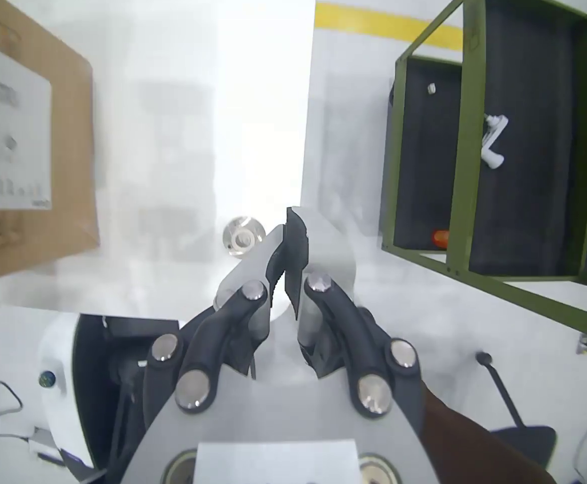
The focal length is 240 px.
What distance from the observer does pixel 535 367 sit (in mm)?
1169

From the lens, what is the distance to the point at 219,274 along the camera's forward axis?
32.2 cm

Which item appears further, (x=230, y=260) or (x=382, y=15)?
(x=382, y=15)

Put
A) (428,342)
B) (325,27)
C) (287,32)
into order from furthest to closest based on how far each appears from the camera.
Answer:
(428,342)
(325,27)
(287,32)

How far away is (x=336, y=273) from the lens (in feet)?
0.311

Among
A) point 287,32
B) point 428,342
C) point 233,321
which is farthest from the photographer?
point 428,342

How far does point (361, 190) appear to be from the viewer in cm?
93.2

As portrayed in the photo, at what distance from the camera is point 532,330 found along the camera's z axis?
1.128m

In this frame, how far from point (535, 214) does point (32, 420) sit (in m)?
1.961

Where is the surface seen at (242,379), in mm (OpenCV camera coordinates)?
(-14, 36, 64)

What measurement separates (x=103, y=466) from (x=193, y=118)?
3.190 ft

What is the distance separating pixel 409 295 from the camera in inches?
40.38

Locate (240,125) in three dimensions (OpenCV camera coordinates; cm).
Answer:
(-7.0, -14.7, 29.4)

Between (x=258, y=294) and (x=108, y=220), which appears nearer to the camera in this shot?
(x=258, y=294)

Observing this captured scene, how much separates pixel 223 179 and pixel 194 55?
0.158m

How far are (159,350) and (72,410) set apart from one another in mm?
871

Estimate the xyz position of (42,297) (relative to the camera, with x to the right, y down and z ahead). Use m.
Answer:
(-0.350, 0.079, 0.311)

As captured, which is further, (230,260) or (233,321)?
(230,260)

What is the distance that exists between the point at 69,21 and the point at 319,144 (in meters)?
0.744

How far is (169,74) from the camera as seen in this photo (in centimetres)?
27.7

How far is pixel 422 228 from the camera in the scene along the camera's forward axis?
0.845 m

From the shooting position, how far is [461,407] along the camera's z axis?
1151 mm

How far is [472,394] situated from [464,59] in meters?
1.405
